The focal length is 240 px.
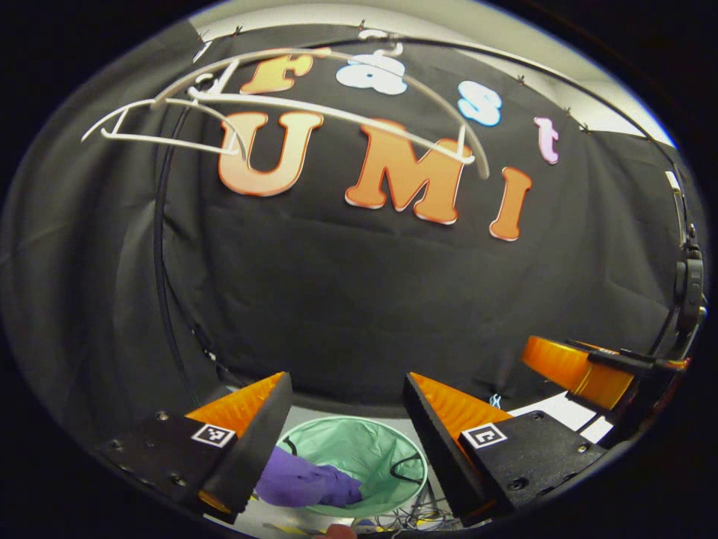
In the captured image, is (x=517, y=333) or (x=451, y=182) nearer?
(x=451, y=182)

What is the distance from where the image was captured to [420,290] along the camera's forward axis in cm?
76.8

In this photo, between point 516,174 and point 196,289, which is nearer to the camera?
point 516,174

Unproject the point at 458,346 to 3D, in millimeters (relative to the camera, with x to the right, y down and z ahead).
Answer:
(396, 340, 841)

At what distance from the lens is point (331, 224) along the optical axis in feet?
2.297

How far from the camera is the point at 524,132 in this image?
1.836ft

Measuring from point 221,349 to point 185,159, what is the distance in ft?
2.921

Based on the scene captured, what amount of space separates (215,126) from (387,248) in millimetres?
770

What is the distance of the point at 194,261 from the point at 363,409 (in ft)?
3.447

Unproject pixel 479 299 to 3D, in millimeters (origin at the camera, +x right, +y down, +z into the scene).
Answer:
(427, 117, 769)

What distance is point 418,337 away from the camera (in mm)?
832

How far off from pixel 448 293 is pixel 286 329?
595 mm

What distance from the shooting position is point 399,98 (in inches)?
22.27

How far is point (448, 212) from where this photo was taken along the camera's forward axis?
0.684m

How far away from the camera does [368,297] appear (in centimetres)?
77.7

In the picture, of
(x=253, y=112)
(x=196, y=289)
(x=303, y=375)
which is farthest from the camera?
(x=303, y=375)

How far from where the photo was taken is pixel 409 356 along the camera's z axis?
2.835 ft

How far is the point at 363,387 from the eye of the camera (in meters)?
0.931

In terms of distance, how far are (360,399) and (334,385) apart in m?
0.164

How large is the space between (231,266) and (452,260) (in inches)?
29.22

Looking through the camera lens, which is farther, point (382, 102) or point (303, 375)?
point (303, 375)

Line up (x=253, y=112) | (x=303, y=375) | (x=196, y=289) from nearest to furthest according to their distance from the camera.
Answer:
(x=253, y=112)
(x=196, y=289)
(x=303, y=375)

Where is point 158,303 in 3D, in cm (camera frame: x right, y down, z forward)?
(-69.5, 13.2, 60.6)
